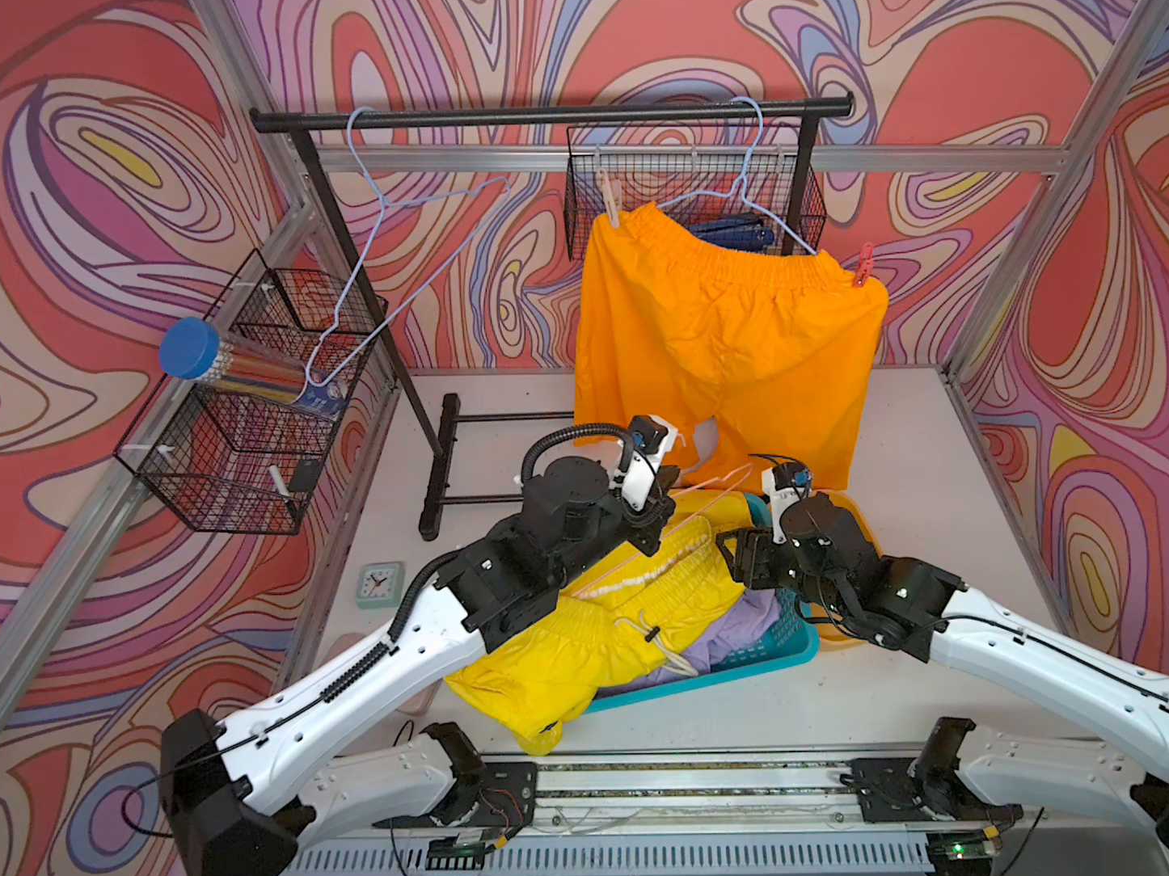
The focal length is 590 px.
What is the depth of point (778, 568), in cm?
66.5
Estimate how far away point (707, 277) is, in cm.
75.2
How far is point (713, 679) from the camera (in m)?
0.748
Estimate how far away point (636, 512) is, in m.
0.598
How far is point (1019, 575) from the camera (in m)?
0.951
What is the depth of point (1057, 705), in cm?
46.9
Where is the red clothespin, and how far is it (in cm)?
(867, 262), 64.8 cm
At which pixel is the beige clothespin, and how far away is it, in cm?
(614, 194), 76.3 cm
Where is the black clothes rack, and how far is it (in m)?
(444, 501), 1.022 m
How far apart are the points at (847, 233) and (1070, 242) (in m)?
0.340
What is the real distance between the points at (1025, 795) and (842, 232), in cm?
83.3
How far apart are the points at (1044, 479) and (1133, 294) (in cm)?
33.0
